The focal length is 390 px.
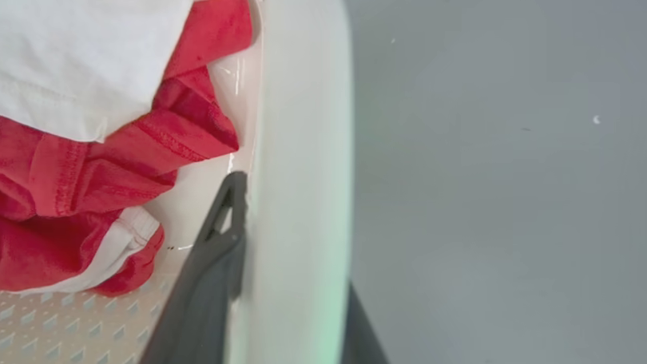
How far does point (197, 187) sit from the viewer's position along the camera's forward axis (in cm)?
22.0

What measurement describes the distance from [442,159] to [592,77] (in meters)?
0.076

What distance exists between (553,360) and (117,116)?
0.916ft

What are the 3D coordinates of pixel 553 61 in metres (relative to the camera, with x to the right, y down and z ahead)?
(0.106, -0.057, 0.198)

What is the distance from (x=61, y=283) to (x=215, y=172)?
0.315ft

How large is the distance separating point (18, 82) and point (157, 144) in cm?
6.6

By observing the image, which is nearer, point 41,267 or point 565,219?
point 41,267

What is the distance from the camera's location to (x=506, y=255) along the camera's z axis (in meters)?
0.234

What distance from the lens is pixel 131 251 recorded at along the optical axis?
202 millimetres

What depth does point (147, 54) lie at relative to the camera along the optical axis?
16.5 cm

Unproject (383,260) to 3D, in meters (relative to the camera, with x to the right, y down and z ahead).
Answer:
(0.033, 0.045, 0.235)

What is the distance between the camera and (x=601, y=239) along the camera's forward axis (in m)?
0.230

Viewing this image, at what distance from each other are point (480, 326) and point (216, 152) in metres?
0.183

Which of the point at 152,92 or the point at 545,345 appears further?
the point at 545,345

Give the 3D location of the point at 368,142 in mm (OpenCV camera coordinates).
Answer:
(23, -21, 211)

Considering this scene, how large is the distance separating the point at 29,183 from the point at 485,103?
8.45 inches

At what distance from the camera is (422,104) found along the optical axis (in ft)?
0.668

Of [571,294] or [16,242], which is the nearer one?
[16,242]

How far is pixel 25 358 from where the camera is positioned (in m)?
0.168

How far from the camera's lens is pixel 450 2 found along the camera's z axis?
0.618 ft

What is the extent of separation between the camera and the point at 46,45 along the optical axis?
0.485ft
